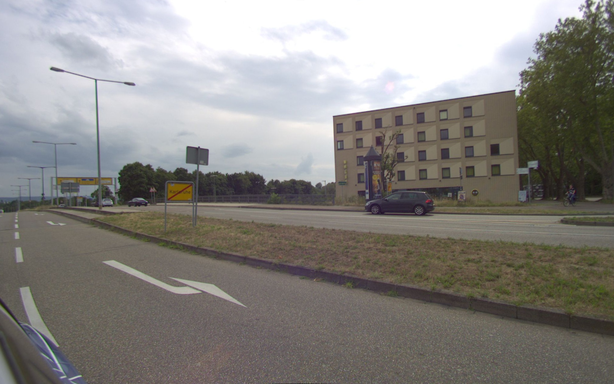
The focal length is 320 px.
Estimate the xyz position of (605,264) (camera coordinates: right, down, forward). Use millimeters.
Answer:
(4632, 1083, 4867)

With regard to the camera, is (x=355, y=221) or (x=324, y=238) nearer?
(x=324, y=238)

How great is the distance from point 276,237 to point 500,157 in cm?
4472

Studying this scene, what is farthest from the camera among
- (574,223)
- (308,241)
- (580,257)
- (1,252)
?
(574,223)

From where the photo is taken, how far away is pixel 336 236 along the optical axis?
8.30 metres

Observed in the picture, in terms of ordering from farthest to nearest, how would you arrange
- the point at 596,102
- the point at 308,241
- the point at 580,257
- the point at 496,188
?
the point at 496,188 > the point at 596,102 > the point at 308,241 > the point at 580,257

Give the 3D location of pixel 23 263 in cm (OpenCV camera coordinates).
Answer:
(-636, 160, 728)

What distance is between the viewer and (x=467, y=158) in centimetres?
4502

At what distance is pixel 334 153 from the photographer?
5280 cm

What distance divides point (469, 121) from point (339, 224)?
131 ft

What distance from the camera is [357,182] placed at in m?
51.3

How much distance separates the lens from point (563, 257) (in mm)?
5293

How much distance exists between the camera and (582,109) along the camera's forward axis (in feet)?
111

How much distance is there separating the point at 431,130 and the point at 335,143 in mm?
14708

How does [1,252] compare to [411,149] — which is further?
[411,149]

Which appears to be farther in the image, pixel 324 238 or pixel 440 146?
pixel 440 146

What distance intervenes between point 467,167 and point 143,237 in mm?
44985

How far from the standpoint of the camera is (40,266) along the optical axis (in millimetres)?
6917

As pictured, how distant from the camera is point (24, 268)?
6.76m

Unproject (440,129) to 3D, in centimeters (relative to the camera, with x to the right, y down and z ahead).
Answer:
(2014, -870, 4646)

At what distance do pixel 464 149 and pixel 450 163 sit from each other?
98.1 inches

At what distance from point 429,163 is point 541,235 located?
4024 cm

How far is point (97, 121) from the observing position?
24.9 m
